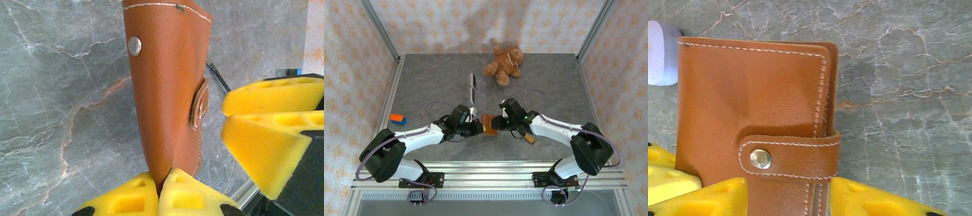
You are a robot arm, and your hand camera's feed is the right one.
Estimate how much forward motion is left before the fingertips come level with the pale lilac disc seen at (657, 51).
5.2 in.

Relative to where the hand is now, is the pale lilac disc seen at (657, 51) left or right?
Left.

